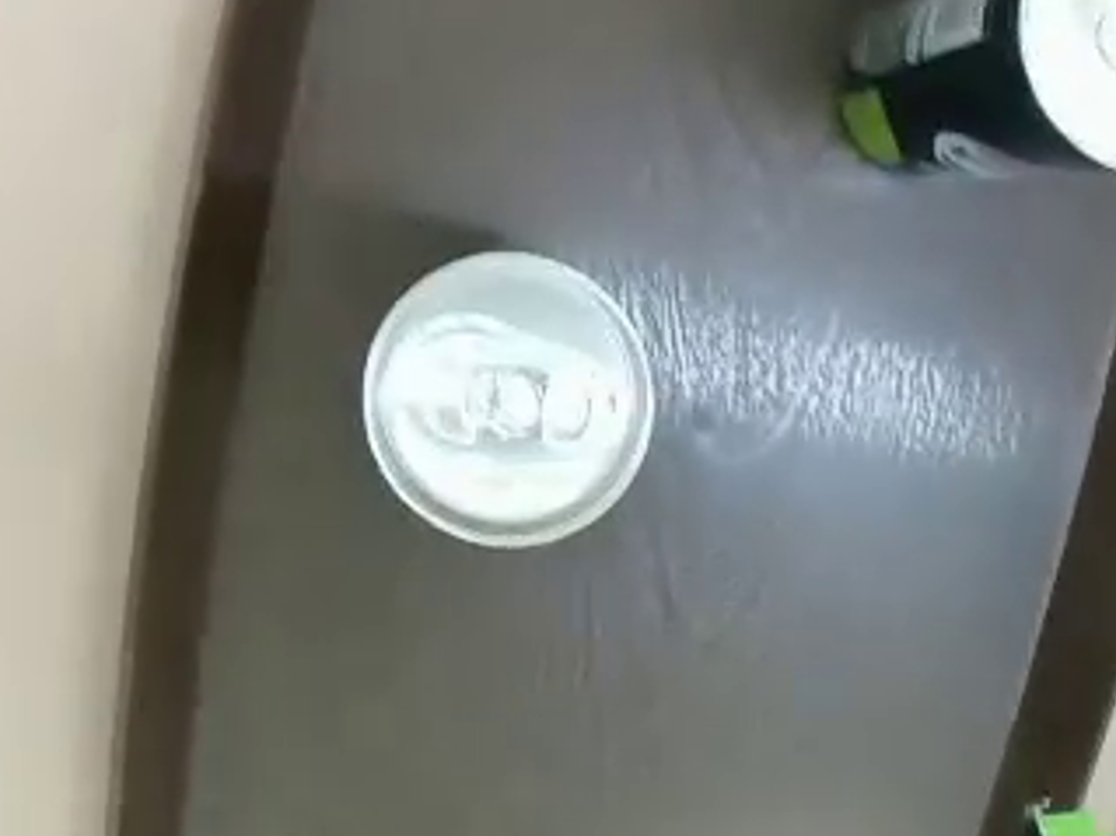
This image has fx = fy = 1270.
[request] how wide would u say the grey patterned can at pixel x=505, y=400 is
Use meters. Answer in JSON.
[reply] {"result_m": 0.052}
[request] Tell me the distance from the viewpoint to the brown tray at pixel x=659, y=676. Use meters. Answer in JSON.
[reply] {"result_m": 0.369}
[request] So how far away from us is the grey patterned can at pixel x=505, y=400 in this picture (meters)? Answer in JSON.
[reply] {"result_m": 0.226}
